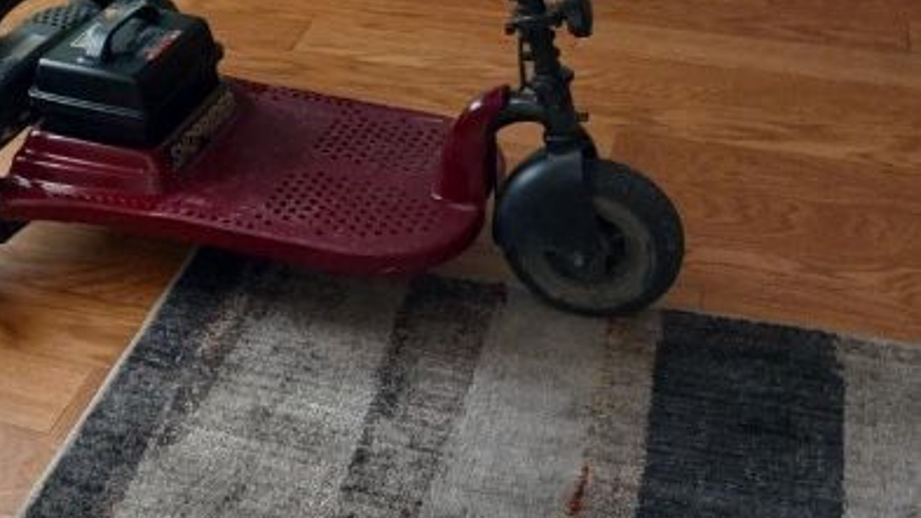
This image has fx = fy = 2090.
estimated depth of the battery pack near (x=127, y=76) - 2.31 metres
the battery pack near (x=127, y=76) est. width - 0.22 metres
